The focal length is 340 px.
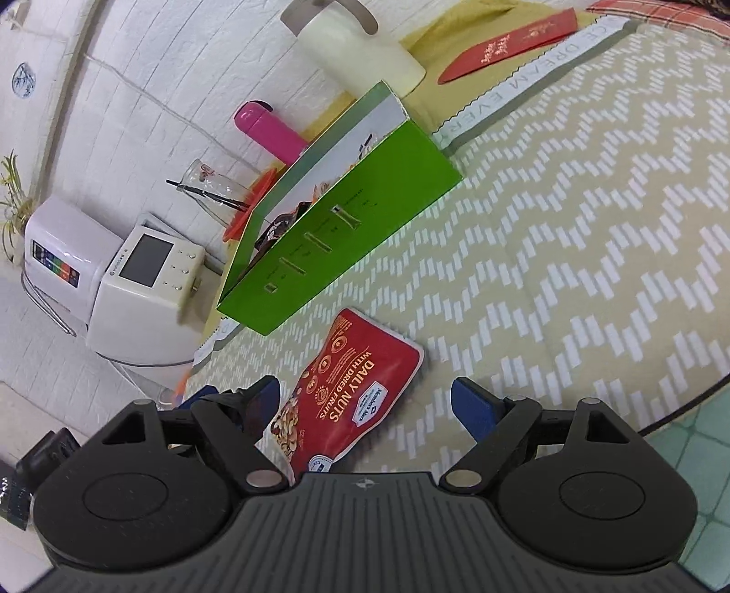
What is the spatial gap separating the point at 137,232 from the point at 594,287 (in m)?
0.941

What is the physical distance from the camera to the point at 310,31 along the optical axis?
0.415 metres

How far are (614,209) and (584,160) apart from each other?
0.048 meters

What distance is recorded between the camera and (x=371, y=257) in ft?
0.968

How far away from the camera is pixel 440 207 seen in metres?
0.258

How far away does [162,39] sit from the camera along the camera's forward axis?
1.477 ft

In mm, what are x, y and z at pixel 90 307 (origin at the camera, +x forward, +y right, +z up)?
(702, -754, -30)

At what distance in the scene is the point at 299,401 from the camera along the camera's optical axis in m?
0.243

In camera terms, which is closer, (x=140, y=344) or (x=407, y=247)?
(x=407, y=247)

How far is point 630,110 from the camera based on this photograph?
150 mm

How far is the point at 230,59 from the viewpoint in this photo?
0.515 metres

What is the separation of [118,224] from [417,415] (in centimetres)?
98.8

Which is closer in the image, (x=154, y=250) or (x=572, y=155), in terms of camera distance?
(x=572, y=155)

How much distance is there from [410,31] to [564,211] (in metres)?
0.555

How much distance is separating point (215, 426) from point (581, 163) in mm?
227

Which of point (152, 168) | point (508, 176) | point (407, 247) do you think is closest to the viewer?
point (508, 176)

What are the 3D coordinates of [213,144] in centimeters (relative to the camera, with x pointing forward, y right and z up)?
(65.0, -34.2, 33.7)

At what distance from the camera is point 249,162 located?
692 mm

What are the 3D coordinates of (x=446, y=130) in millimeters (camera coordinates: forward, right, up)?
(314, 82, 170)

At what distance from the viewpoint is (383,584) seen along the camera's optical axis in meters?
0.032

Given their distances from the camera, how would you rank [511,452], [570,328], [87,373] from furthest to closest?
[87,373] → [570,328] → [511,452]

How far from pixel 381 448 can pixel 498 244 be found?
139 millimetres

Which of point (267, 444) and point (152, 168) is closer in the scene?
point (267, 444)
